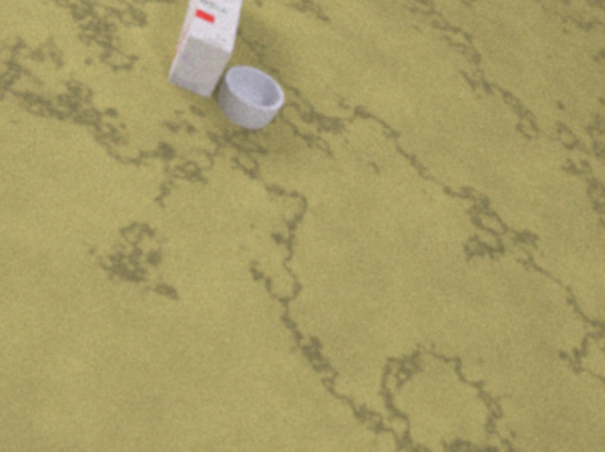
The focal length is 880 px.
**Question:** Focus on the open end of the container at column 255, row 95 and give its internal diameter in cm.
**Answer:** 4.1 centimeters

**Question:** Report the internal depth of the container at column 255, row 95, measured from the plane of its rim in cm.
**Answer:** 1.8 centimeters

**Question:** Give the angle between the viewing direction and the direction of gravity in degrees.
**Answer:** 50 degrees

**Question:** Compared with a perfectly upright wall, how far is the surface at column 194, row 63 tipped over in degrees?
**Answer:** 0 degrees

